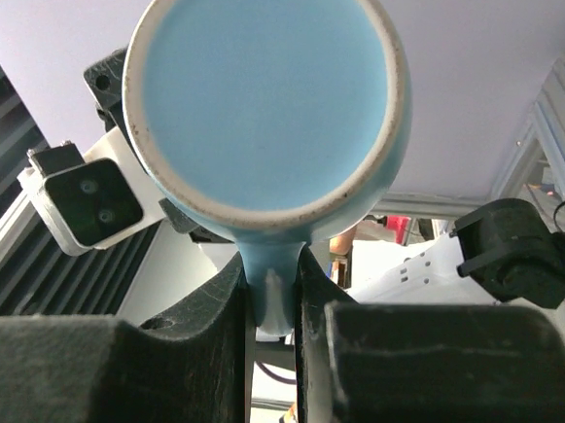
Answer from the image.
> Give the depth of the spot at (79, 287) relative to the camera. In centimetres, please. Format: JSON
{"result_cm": 266.2}
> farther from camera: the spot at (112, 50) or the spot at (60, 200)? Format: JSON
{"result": "spot at (112, 50)"}
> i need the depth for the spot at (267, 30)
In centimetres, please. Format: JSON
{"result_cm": 8.7}
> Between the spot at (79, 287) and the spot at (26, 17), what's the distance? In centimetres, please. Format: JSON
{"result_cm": 246.4}
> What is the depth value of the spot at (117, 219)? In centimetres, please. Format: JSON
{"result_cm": 21.4}
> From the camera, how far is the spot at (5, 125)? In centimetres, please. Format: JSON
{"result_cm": 202.8}
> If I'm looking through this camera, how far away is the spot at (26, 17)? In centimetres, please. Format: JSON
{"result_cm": 56.8}
